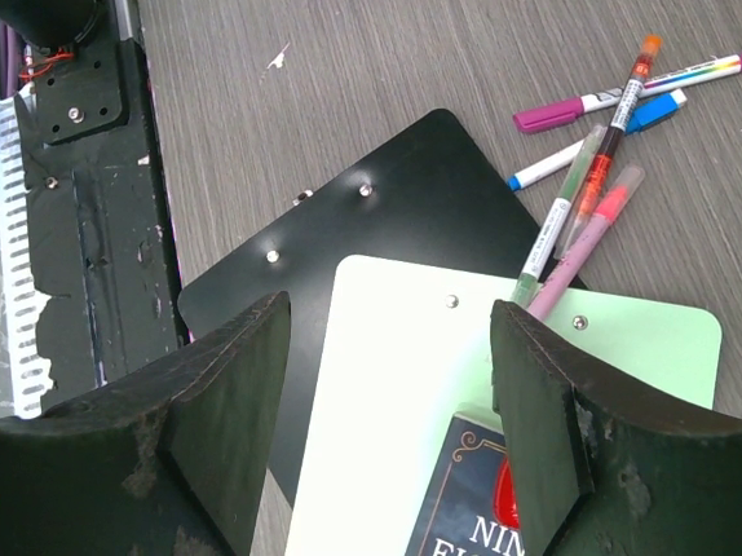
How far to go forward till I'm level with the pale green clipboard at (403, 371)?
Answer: 70 mm
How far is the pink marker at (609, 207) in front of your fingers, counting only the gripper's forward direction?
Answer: 138 mm
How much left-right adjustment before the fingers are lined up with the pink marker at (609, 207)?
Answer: 123 mm right
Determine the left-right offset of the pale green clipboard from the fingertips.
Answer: 7 mm right
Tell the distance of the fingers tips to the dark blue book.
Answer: 198 mm
